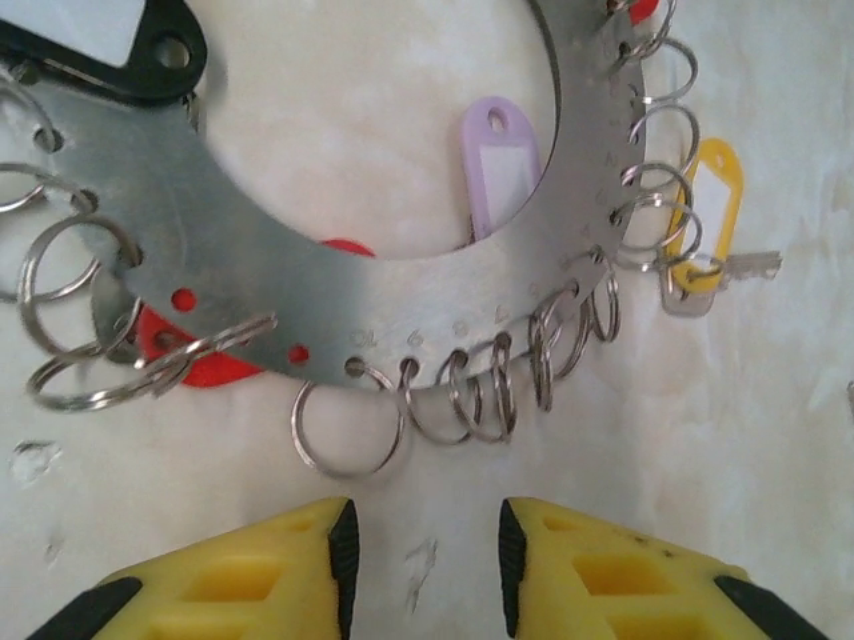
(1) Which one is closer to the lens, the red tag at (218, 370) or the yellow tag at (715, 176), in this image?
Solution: red tag
